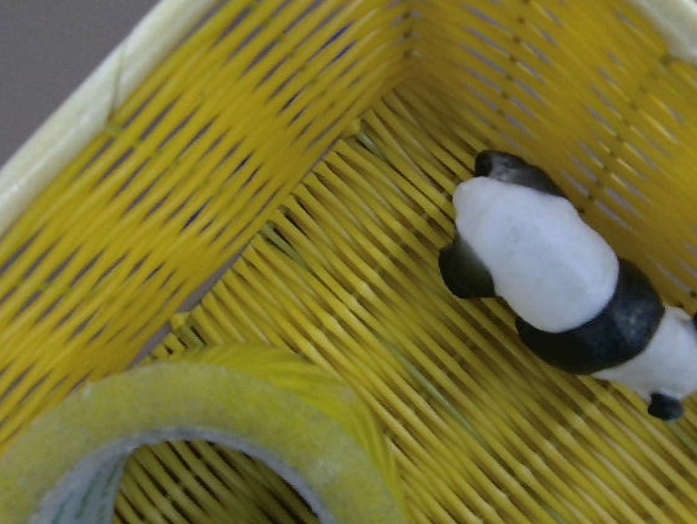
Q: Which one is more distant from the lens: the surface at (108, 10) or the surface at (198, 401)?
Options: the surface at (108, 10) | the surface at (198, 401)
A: the surface at (108, 10)
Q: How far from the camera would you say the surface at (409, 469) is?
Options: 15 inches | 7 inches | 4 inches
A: 7 inches
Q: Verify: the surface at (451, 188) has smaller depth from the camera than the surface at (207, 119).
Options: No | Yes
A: No
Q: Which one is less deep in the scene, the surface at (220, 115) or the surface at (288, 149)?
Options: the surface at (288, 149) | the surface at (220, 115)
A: the surface at (220, 115)
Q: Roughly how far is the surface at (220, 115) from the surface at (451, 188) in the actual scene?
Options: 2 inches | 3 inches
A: 3 inches
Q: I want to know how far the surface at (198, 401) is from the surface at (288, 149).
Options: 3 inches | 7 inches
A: 3 inches
